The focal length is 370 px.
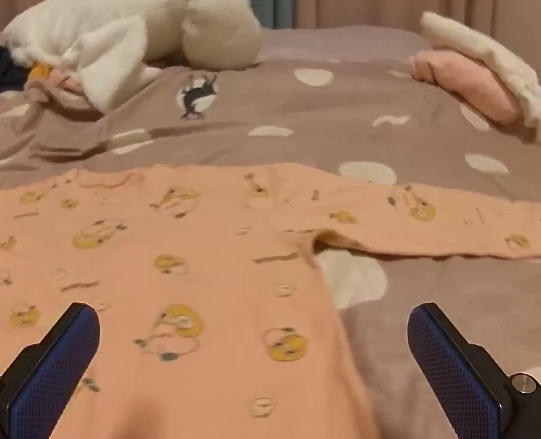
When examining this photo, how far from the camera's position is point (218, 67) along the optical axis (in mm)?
619

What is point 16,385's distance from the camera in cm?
6.0

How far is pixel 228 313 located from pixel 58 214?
21.7cm

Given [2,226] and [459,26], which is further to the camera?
[459,26]

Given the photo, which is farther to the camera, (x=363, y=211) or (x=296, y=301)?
(x=363, y=211)

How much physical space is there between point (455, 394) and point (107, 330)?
0.202m

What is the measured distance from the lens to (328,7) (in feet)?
3.995

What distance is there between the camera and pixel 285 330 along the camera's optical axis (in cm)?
22.1

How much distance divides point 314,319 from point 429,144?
1.217ft

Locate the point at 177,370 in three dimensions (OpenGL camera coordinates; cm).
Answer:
(-5.2, -8.6, -19.0)

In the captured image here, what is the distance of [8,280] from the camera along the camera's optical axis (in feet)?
0.787

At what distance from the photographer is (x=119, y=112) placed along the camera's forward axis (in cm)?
51.8

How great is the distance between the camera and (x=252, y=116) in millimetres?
556

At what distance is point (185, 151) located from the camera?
448 mm

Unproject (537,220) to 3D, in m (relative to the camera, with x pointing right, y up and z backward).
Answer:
(0.294, -0.005, -0.327)

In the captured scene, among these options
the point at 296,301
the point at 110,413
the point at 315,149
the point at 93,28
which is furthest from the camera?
the point at 93,28

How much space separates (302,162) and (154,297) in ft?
0.852

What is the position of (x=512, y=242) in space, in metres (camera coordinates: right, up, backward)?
(0.231, -0.024, -0.295)

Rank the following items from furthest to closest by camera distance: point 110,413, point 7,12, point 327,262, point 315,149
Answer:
point 7,12 → point 315,149 → point 327,262 → point 110,413

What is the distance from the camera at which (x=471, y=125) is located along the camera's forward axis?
562 millimetres

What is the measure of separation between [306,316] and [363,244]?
0.094 metres

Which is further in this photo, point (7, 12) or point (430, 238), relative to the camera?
point (7, 12)

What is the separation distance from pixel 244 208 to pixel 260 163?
0.107 m
